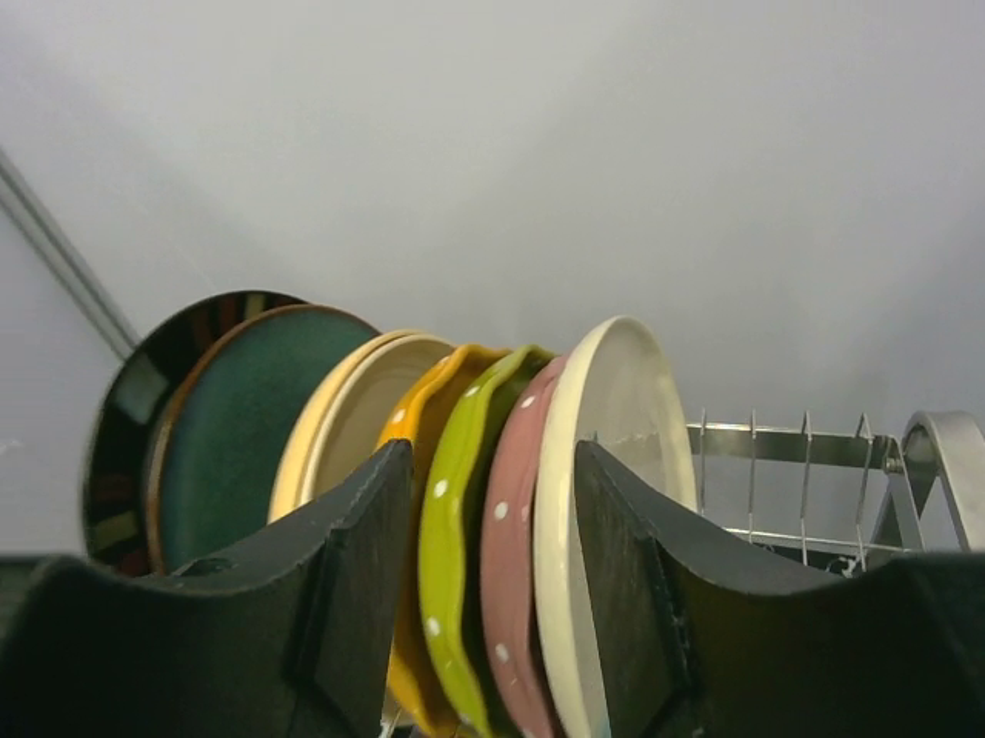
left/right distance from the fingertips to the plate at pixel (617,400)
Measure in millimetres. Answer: 57 millimeters right, approximately.
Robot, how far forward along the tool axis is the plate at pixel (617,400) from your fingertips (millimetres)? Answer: Something like 90 millimeters.
